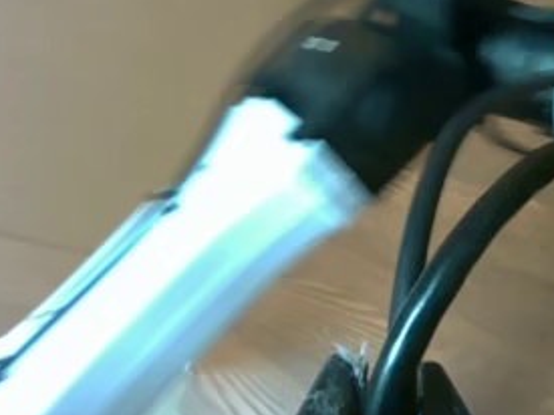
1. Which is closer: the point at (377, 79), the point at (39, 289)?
the point at (377, 79)
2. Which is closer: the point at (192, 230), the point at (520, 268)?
the point at (192, 230)
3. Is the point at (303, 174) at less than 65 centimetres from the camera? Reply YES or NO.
YES
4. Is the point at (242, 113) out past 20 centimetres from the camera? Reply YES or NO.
YES
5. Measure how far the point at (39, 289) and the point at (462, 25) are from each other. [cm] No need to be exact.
79 centimetres
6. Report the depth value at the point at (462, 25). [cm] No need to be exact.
28 centimetres
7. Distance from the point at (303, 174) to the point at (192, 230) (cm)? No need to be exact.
5 centimetres
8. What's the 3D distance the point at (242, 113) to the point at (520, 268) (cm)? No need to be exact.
40 centimetres
